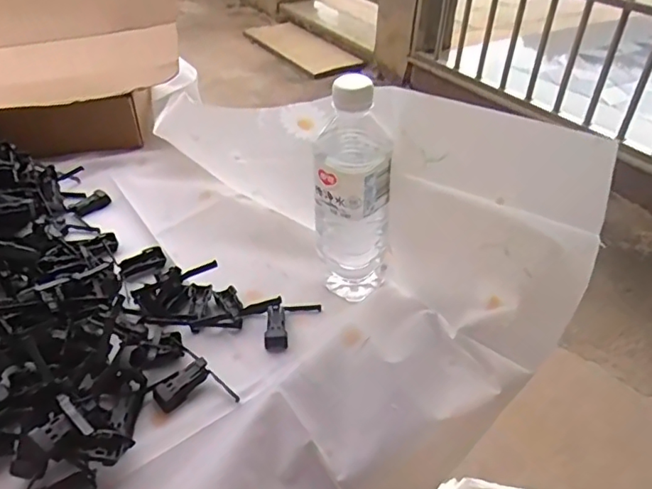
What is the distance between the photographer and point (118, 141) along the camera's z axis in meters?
0.753

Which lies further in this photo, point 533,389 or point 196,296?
point 533,389

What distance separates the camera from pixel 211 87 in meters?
2.018

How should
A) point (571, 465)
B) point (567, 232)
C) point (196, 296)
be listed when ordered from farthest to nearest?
point (571, 465)
point (196, 296)
point (567, 232)

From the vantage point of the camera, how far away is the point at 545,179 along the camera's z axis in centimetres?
35.5

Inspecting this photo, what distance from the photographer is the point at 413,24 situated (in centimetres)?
221.2

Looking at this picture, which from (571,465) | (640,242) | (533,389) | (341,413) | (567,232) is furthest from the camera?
(640,242)

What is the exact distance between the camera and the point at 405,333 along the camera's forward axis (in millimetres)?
446

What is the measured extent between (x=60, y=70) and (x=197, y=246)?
0.333m

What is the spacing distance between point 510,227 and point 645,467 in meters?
0.790

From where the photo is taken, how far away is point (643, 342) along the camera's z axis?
115.2 cm

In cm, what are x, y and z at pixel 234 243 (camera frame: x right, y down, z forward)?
(-9.9, -0.1, 58.4)

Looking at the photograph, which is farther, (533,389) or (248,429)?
(533,389)

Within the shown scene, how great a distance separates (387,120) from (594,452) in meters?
0.829

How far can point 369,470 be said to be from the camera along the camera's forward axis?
0.378 m

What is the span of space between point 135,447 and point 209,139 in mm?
310

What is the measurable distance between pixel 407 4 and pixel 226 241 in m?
1.910

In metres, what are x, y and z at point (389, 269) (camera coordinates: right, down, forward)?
(0.062, 0.025, 0.527)

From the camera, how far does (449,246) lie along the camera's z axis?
44.7 cm

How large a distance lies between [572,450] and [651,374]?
0.276 metres

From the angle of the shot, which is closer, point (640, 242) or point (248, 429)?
point (248, 429)

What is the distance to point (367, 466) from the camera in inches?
14.93

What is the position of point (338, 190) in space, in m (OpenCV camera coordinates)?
(0.010, -0.045, 0.444)
